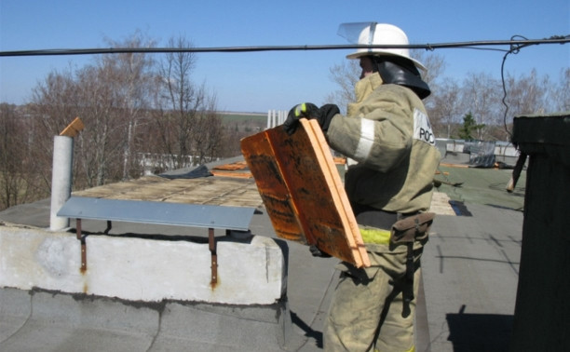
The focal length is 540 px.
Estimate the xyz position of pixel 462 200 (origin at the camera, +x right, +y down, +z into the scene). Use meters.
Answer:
(4.04, 0.56, 12.33)

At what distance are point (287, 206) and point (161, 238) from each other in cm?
141

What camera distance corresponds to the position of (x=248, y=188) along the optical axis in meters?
11.6

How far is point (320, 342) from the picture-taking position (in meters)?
4.05

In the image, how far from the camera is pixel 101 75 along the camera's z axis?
35219 millimetres

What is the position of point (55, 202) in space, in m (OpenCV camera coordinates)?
(-1.91, 0.22, 4.51)

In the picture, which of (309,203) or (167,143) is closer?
(309,203)

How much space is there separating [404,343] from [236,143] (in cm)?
3987

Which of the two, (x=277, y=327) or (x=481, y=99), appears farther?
(x=481, y=99)

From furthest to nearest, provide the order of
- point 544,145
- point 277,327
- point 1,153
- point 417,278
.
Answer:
point 1,153 > point 277,327 > point 417,278 > point 544,145

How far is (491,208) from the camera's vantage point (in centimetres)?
1155

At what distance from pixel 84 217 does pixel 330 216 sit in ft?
7.53

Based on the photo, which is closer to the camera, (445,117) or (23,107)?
(23,107)

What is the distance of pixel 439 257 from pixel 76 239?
15.1 ft

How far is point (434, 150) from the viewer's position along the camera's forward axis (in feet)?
9.61

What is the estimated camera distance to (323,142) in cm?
250

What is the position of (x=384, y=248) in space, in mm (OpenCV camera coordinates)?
(512, 373, 2797)

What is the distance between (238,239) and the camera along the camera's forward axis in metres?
4.01

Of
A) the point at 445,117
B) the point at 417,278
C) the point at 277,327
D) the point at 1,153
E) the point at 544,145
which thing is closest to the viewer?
the point at 544,145

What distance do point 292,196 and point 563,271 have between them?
145cm

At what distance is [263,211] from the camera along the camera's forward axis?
31.4 ft

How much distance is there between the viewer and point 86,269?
4148mm

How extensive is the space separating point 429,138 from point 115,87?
35.3 metres
